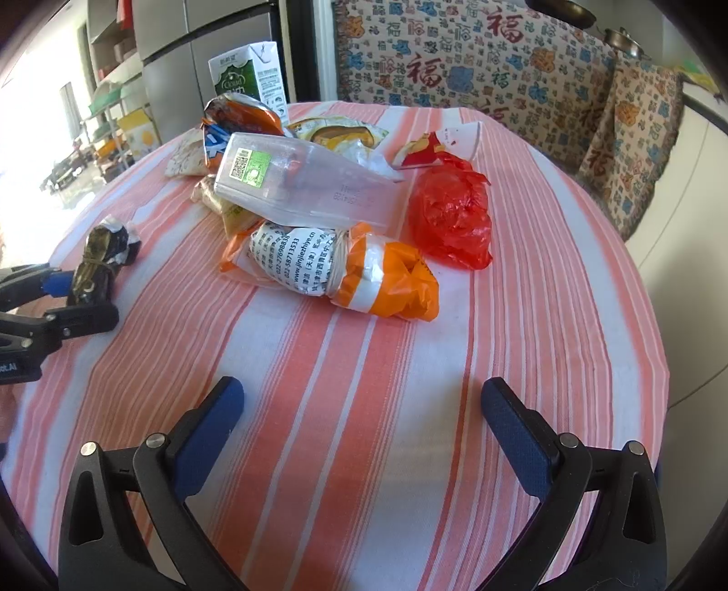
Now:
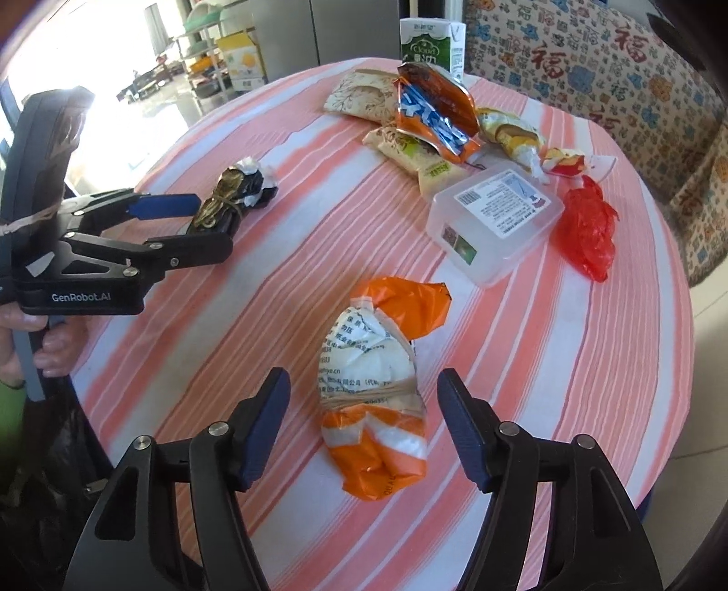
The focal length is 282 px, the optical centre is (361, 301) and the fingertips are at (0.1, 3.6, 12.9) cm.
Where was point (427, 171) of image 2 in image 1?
[230, 211]
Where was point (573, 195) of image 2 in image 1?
[423, 177]
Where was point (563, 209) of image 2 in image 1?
[410, 196]
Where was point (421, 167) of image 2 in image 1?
[224, 208]
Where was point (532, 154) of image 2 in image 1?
[357, 148]
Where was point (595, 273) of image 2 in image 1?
[470, 260]
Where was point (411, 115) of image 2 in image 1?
[213, 155]
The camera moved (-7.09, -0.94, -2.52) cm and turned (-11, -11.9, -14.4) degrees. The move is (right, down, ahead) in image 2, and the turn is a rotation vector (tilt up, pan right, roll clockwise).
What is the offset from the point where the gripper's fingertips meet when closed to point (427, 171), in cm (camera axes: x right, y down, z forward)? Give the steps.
In image 1: (230, 211)
Lens distortion: too large to triangulate
Estimated depth ~ 17.0 cm
Right of the camera ~ 4.4 cm
Down from the camera ~ -8.7 cm
From the fingertips = (right, down, depth) - fingertips = (4.4, -8.7, 17.0) - (0.1, 3.6, 12.9) = (4.3, -12.3, 4.1) cm
If I closed now, would that point be between the fingertips? no
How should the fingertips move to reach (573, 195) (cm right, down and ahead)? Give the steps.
In image 1: (423, 177)
Lens distortion: too large to triangulate
Estimated depth ~ 15.4 cm
Right of the camera ~ 15.8 cm
Down from the camera ~ -7.9 cm
From the fingertips = (right, down, depth) - fingertips = (15.8, -7.9, 15.4) - (0.1, 3.6, 12.9) = (15.7, -11.5, 2.5) cm
If I closed now, would that point be between the fingertips? no
